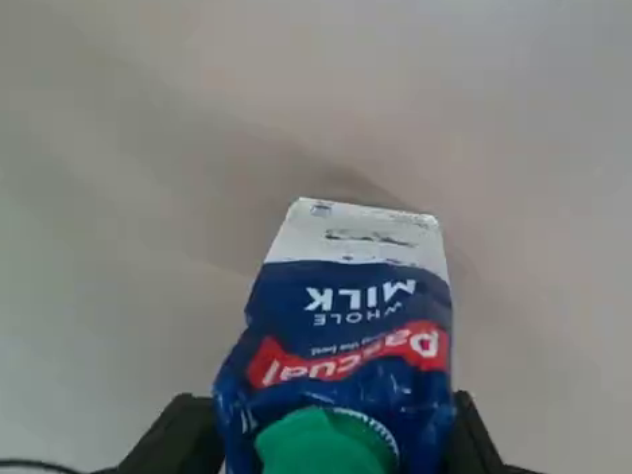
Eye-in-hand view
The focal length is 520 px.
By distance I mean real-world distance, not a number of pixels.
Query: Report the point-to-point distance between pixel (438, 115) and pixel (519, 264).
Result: 0.099 meters
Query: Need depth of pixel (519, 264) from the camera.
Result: 0.293 meters
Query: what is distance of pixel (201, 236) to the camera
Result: 0.314 meters
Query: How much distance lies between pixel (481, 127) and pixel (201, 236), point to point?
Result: 0.171 meters
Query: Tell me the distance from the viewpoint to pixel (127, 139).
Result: 0.299 meters
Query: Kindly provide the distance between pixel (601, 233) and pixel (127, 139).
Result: 0.270 meters
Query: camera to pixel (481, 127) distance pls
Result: 0.269 meters
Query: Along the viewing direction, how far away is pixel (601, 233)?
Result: 0.279 meters
